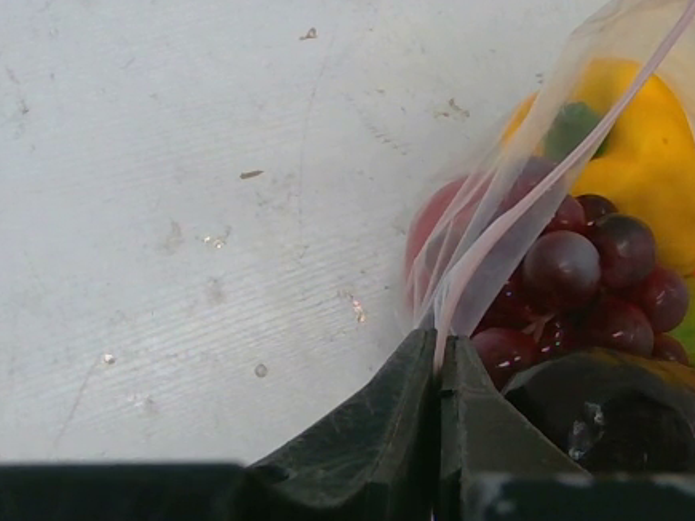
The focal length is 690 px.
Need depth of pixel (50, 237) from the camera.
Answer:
15.6 inches
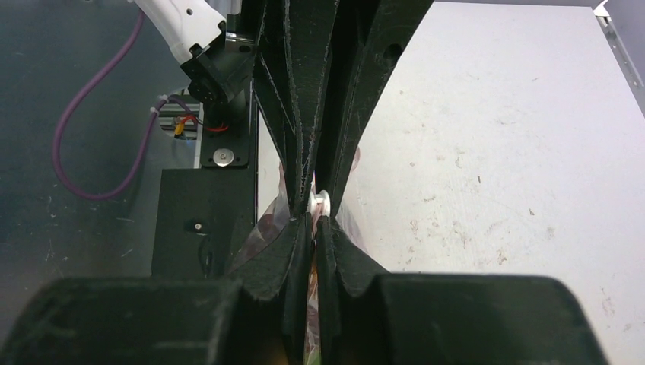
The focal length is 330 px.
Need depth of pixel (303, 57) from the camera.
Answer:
4.8 inches
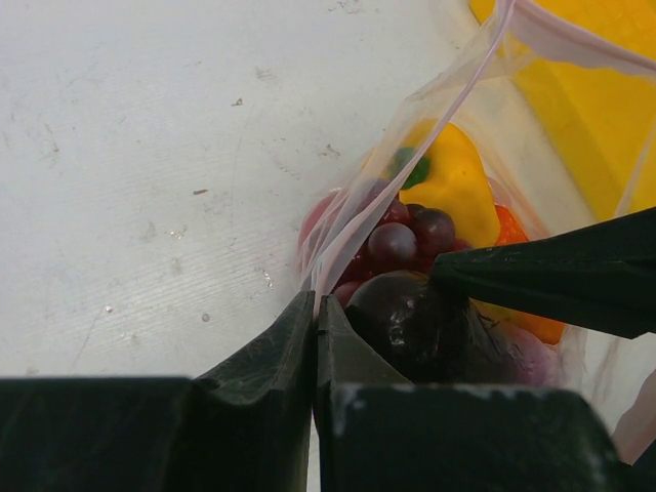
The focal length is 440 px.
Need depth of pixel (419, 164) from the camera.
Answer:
9.1 inches
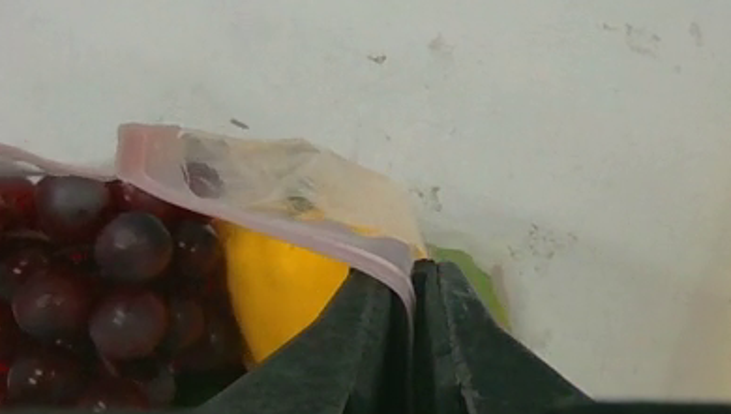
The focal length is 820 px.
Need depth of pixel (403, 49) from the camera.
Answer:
19.5 inches
